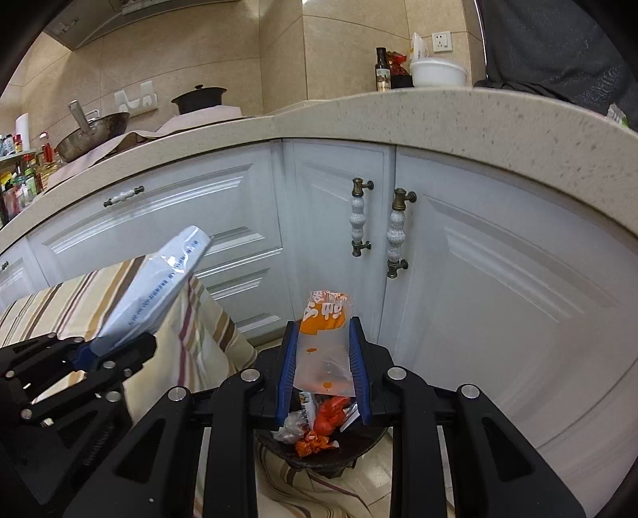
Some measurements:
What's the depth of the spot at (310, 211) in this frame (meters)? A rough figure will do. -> Approximately 0.55 m.
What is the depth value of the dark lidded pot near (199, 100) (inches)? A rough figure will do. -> Approximately 23 in.
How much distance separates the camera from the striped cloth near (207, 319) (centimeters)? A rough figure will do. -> Approximately 44 cm.
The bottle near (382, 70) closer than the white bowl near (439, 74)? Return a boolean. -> False
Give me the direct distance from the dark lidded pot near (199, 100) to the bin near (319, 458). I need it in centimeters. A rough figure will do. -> Approximately 99 cm.
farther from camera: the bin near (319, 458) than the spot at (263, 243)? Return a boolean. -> False
